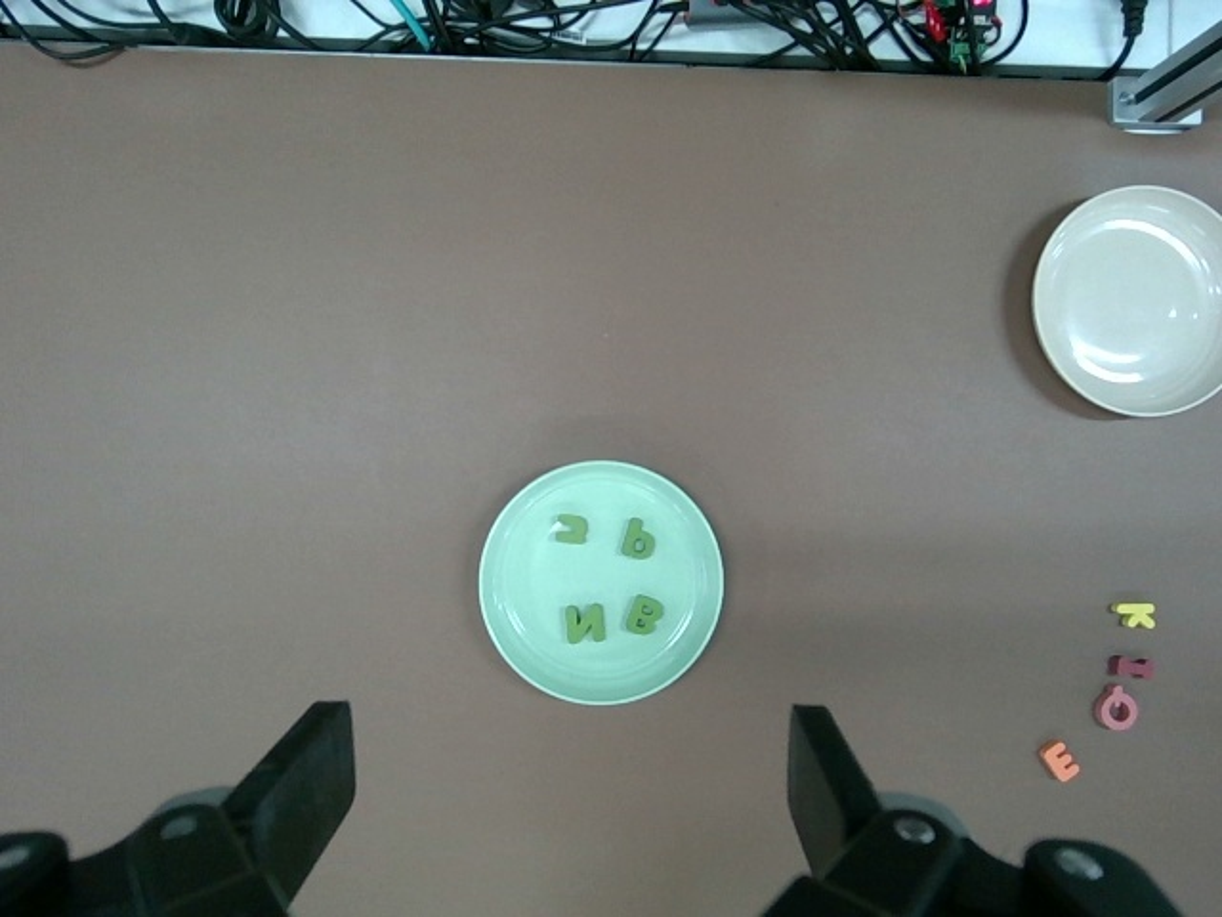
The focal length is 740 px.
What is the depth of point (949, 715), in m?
0.64
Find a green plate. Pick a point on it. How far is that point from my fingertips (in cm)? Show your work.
Where the fingertips would meet: pixel (570, 746), depth ~ 16.4 cm
Green plate: pixel (526, 623), depth ~ 62.1 cm
Ahead = object depth - fingertip depth = 62.1 - 16.4 = 45.7 cm
Right of the fingertips ~ -6.6 cm
Down from the fingertips ~ 7.0 cm
Total distance = sqrt(ahead**2 + right**2 + down**2) = sqrt(45.7**2 + (-6.6)**2 + 7.0**2) = 46.7 cm
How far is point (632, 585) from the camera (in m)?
0.63
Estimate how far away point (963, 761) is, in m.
0.64
